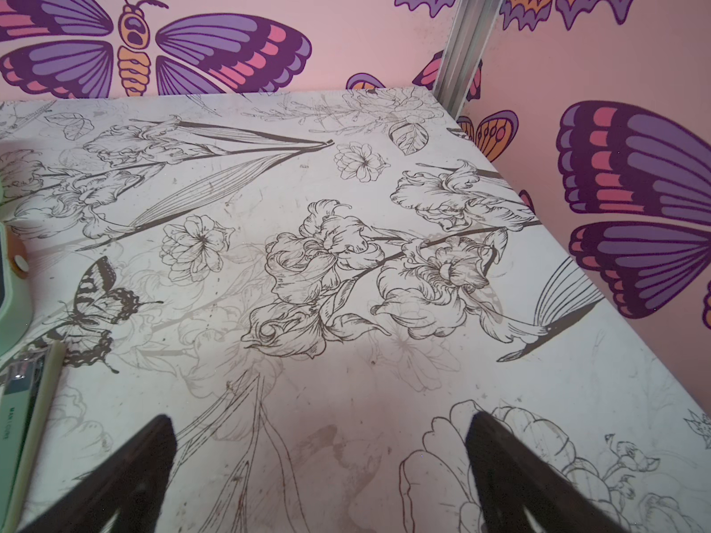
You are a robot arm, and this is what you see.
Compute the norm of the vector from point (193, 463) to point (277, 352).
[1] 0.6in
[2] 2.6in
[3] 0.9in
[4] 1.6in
[2]

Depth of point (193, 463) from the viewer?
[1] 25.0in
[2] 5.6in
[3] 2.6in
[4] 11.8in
[2]

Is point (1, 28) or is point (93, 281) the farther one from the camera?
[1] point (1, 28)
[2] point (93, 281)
[1]

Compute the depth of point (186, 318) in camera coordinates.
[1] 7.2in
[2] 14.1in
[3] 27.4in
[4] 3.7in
[1]

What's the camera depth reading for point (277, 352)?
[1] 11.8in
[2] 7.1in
[2]

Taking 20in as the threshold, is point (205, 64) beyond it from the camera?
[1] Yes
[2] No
[2]

